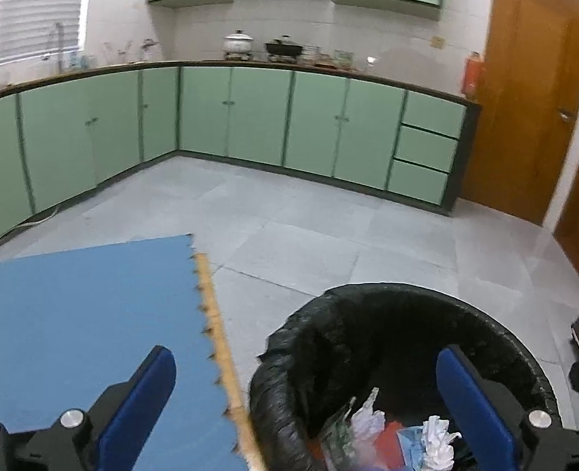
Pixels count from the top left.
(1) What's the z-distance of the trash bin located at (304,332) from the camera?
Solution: Somewhere near 34.0 centimetres.
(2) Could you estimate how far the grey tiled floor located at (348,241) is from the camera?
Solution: Its depth is about 162.6 centimetres.
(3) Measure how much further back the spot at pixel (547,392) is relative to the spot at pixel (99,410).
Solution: Something like 20.2 centimetres.
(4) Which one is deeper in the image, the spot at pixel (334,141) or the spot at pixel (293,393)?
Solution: Farther: the spot at pixel (334,141)
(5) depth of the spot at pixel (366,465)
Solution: Roughly 37.0 centimetres from the viewpoint.
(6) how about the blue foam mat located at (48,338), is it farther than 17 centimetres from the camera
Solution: yes
